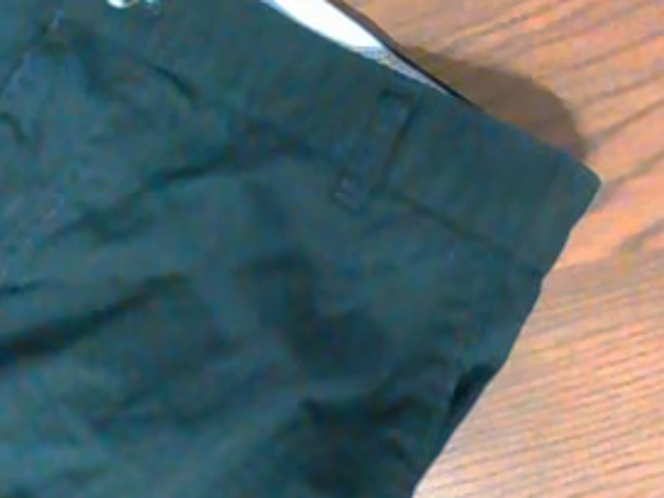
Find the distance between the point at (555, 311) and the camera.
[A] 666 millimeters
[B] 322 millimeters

[B]

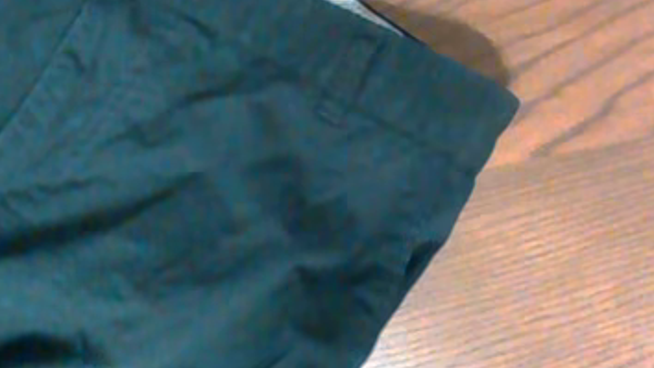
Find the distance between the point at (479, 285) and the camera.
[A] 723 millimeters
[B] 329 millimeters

[B]

